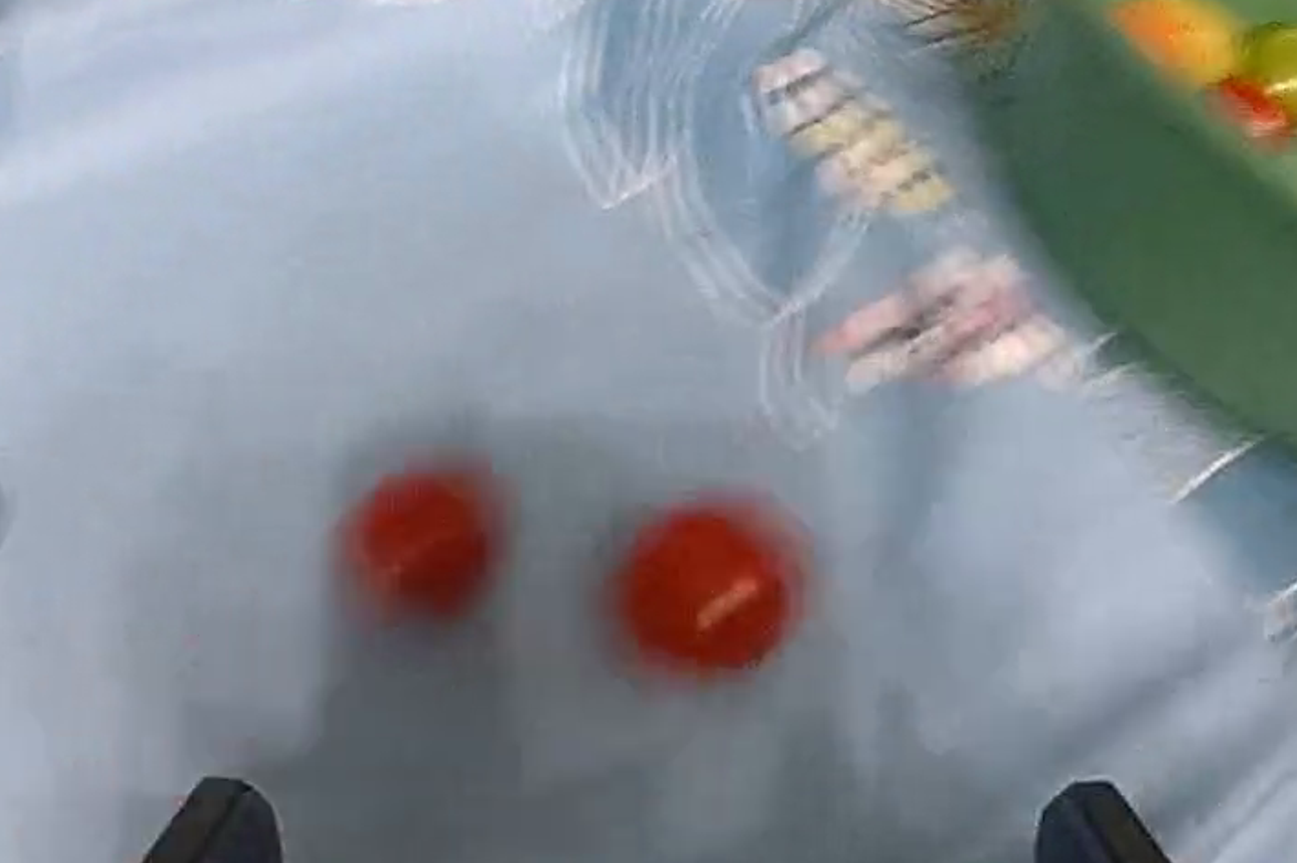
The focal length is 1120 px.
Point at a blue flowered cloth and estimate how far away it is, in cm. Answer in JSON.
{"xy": [317, 33], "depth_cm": 25.8}
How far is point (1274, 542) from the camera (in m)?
0.223
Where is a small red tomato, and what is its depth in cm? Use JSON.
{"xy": [714, 578], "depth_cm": 18.2}
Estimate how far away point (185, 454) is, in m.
0.209
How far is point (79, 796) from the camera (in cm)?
17.2
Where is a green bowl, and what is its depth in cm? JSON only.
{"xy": [1272, 280], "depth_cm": 18.8}
